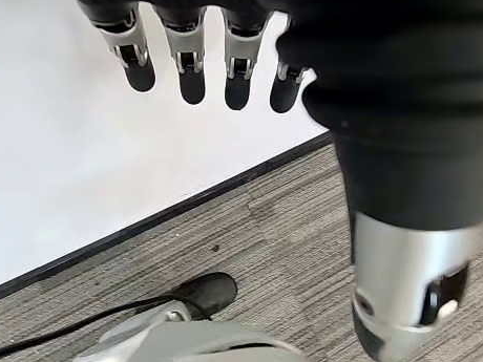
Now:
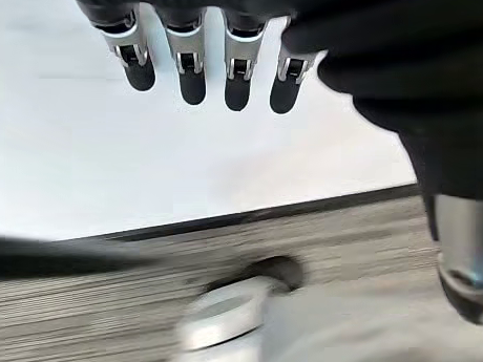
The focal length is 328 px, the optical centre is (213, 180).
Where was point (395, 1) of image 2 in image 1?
on the gripper
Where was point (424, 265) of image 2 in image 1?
hidden
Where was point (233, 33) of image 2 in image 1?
on the gripper
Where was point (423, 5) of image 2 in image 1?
on the gripper
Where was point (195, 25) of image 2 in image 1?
on the gripper
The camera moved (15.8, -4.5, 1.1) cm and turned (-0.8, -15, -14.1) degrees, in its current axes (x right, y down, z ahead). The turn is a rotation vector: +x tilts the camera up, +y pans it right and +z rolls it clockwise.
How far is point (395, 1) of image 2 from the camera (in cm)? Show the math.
In image 1: it moves with the camera, so can't triangulate
Estimated depth ≈ 6.1 cm
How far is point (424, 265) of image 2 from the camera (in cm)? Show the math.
In image 1: hidden, so can't triangulate
Estimated depth ≈ 52.2 cm
